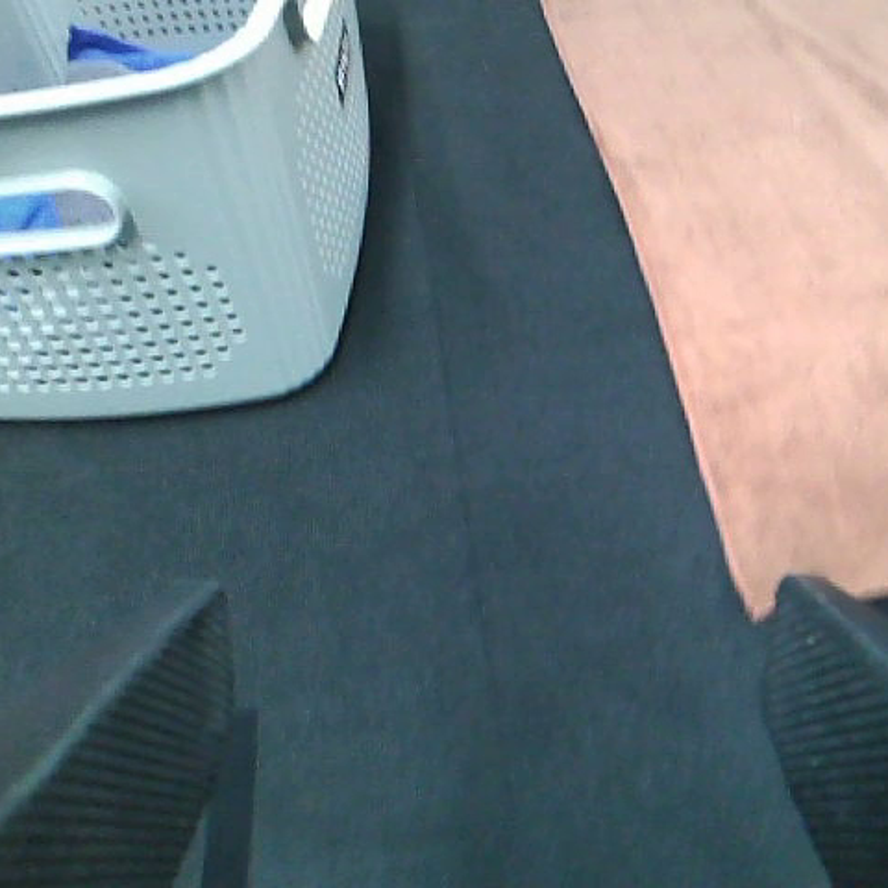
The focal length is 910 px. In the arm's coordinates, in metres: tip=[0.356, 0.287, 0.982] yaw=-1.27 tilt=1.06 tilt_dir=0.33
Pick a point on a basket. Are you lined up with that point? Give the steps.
Basket: pixel (148, 276)
Where the gripper would land, going straight down: below the picture
Offset right in the picture: about -0.149 m
Offset up in the picture: about 0.234 m
Picture right, in the arm's axes = (cos(yaw), sin(yaw)) = (cos(-1.27), sin(-1.27)) = (0.296, -0.955)
Picture up, in the arm's axes = (-sin(yaw), cos(yaw)) = (0.955, 0.296)
Move = offset right * picture right + offset up * picture up = -0.149 * (0.296, -0.955) + 0.234 * (0.955, 0.296) = (0.179, 0.212) m
Target = tip + move = (0.356, 0.287) + (0.179, 0.212) = (0.535, 0.499) m
Distance to move = sqrt(0.179^2 + 0.212^2) = 0.277 m
Lined up (within 0.02 m)? 0.277 >= 0.02, so no
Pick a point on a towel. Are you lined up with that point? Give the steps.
Towel: pixel (853, 276)
Where the gripper would land, going straight down: below the picture
Offset right in the picture: about 0.192 m
Offset up in the picture: about 0.326 m
Picture right, in the arm's axes = (cos(yaw), sin(yaw)) = (cos(-1.27), sin(-1.27)) = (0.296, -0.955)
Picture up, in the arm's axes = (-sin(yaw), cos(yaw)) = (0.955, 0.296)
Move = offset right * picture right + offset up * picture up = 0.192 * (0.296, -0.955) + 0.326 * (0.955, 0.296) = (0.368, -0.087) m
Target = tip + move = (0.356, 0.287) + (0.368, -0.087) = (0.724, 0.200) m
Distance to move = sqrt(0.368^2 + (-0.087)^2) = 0.378 m
Lined up (within 0.02 m)? 0.378 >= 0.02, so no
